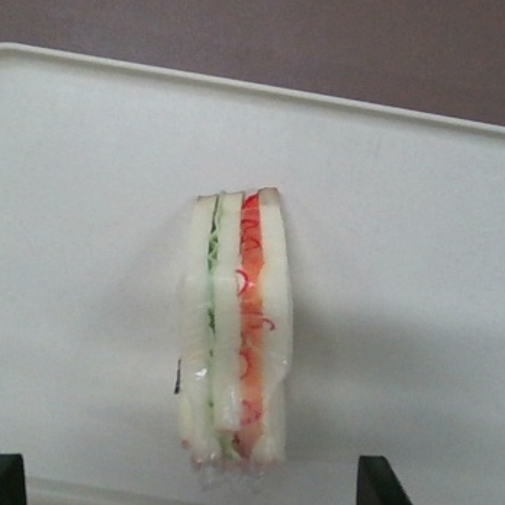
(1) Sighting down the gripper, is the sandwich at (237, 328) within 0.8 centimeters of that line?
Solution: No
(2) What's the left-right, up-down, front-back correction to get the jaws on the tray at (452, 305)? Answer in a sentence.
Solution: For the tool tip to get to the tray at (452, 305), move it 13 centimeters to the right, 1 centimeter up and 16 centimeters forward.
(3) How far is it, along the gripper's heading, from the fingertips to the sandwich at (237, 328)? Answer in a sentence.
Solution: In the gripper's forward direction, the gap from the tips to the sandwich at (237, 328) measures 10 centimeters.
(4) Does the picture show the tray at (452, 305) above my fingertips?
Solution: Yes.
